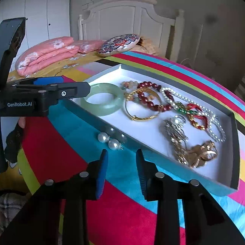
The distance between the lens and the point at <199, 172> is 11.7 centimetres.
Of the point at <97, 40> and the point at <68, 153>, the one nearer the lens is the point at <68, 153>.
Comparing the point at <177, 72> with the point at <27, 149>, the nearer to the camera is the point at <27, 149>.
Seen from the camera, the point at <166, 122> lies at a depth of 16.5 centimetres.
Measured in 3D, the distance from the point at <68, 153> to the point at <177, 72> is 38.8 centimetres.
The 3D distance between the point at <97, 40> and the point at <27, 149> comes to 167.0 centimetres.
